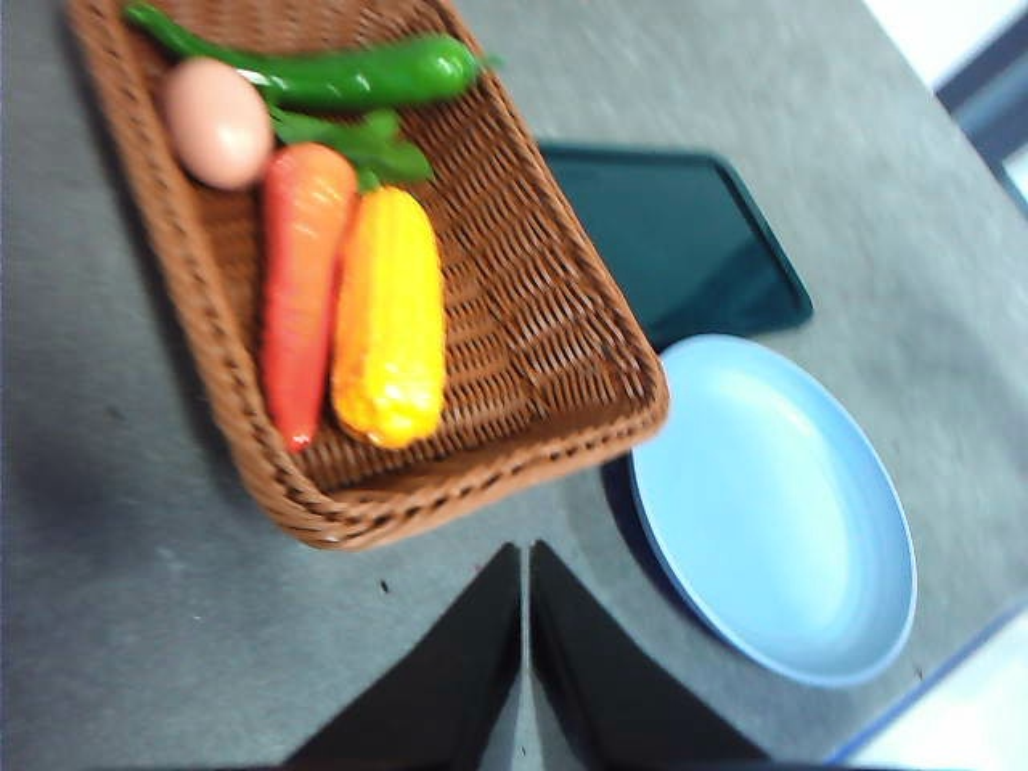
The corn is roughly 4.4 cm across.
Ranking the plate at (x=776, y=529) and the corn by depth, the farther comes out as the plate.
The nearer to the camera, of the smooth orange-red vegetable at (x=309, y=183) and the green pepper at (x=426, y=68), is the smooth orange-red vegetable.
